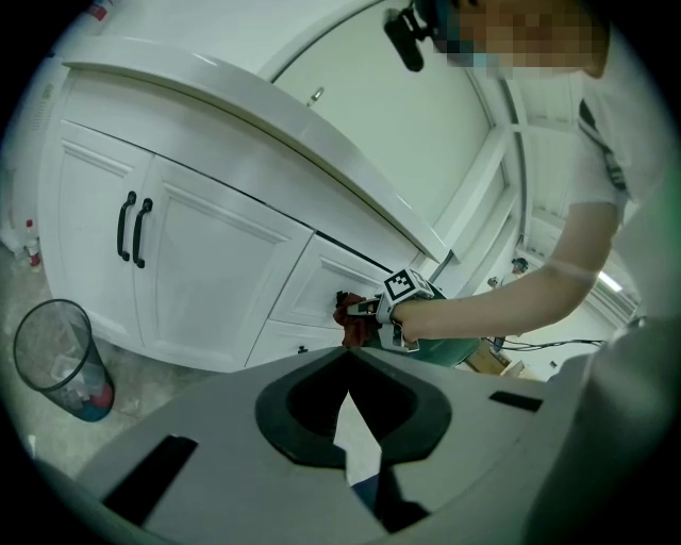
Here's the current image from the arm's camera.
Would pixel x=345, y=298 be more than 0.2 meters from the camera in this shot? (Y/N)
Y

depth from camera for pixel x=396, y=135
Give it in m.
0.793 meters

Estimate the camera's range to pixel x=201, y=341. Give it in m.
0.289 meters

If I'm looking through this camera, how far away is pixel x=368, y=218 (m)?
0.308 meters

How far away does pixel x=254, y=243 sit from the point where this was shot (m)?
0.246 meters

